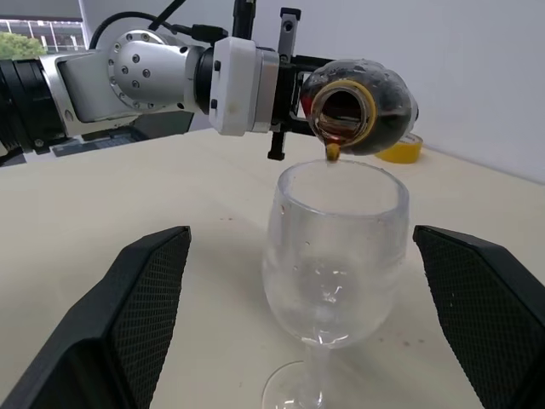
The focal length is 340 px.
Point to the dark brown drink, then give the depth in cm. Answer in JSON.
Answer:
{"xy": [361, 106], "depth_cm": 16.5}

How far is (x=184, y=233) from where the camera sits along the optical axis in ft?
0.321

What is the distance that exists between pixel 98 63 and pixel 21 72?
2.07 inches

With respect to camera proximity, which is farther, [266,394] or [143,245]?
[266,394]

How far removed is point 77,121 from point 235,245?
207mm

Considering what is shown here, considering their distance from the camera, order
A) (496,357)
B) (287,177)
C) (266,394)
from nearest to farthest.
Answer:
(496,357), (287,177), (266,394)

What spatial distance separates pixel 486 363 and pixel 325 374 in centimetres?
21.1

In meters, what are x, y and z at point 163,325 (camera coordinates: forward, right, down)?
(0.078, -0.024, 0.028)

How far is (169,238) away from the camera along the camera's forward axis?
88 millimetres

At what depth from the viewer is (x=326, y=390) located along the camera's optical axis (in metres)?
0.246

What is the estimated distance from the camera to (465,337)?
7.8 cm

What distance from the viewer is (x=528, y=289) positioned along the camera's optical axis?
6.5 cm

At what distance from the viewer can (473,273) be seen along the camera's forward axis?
0.075 metres

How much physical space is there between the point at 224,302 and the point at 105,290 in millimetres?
262

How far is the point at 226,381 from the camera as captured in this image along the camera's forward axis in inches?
9.87

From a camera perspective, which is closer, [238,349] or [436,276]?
[436,276]

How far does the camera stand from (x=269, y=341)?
28.2 centimetres

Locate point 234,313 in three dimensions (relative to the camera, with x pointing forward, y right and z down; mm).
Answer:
(306, -31, 97)
